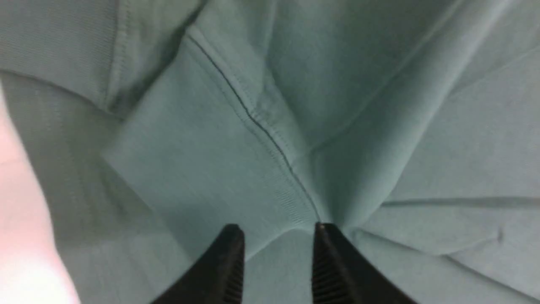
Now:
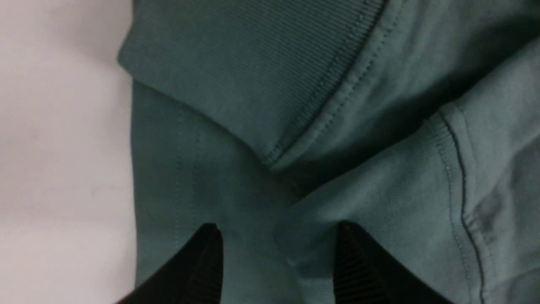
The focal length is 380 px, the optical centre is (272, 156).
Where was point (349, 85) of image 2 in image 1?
[122, 32]
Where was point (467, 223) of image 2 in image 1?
[254, 117]
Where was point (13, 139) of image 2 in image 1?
out of view
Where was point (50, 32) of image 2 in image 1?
out of view
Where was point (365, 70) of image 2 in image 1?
[127, 18]
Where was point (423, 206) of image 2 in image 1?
[205, 106]
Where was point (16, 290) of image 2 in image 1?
out of view
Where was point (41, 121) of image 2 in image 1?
out of view
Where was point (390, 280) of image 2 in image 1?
on the gripper
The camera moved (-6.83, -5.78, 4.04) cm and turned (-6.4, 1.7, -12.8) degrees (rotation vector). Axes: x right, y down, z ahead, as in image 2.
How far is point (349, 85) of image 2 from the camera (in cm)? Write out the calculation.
Match in image 1: (122, 32)
Lens distortion: small
With the camera's turn undone = (122, 32) rotated by (6.4, -1.7, 12.8) degrees = (139, -52)
Disparity in x = 139 - 349 = -210 px
Pixels from centre = 139 - 272 = -133 px
Depth = (focal length * move right - pixels from centre * move ahead) / disparity = (380 * (-6.83) - (-133) * 4.04) / (-210) = (-2595.4 - (-537.32)) / (-210) = -2058.08 / (-210) = 9.8 cm
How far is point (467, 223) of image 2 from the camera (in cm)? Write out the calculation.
Match in image 1: (254, 117)
Lens distortion: small
With the camera's turn undone = (254, 117) rotated by (6.4, -1.7, 12.8) degrees = (256, 69)
Disparity in x = 256 - 467 = -211 px
Pixels from centre = 256 - 272 = -16 px
Depth = (focal length * move right - pixels from centre * move ahead) / disparity = (380 * (-6.83) - (-16) * 4.04) / (-211) = (-2595.4 - (-64.64)) / (-211) = -2530.76 / (-211) = 12.0 cm
